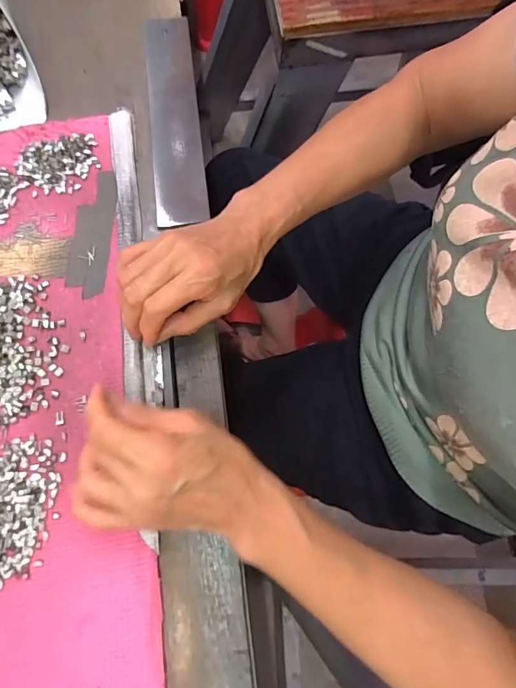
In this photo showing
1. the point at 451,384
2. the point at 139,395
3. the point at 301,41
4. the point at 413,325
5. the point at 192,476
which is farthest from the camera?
the point at 301,41

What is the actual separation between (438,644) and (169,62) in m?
0.516

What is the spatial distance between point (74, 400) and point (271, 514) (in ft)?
0.566

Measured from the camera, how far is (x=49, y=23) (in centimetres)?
39.5

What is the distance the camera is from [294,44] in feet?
1.646

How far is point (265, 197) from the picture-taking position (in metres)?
0.341

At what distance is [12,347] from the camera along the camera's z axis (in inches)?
13.54

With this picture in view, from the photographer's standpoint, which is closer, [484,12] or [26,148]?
[26,148]

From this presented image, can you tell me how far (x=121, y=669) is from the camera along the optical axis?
32.4cm

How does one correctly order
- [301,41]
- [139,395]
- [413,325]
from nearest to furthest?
[139,395]
[413,325]
[301,41]

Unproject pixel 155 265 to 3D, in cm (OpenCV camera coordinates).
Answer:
(-7.6, -6.1, 29.9)

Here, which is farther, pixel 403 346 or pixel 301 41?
pixel 301 41

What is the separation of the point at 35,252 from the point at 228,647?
34.0cm

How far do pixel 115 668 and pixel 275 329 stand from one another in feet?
1.923

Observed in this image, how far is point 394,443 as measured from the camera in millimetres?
472

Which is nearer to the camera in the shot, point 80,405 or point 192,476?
point 192,476

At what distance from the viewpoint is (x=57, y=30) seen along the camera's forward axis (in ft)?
1.308

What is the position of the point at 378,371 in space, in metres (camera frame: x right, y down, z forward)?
(0.113, 0.016, 0.465)

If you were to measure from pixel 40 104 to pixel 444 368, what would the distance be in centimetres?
43.9

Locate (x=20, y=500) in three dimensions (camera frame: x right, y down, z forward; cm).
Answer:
(-18.2, 11.1, 33.1)

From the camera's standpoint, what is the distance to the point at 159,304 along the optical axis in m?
0.295

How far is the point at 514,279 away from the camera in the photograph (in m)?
0.272

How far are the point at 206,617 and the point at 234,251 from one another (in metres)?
0.262
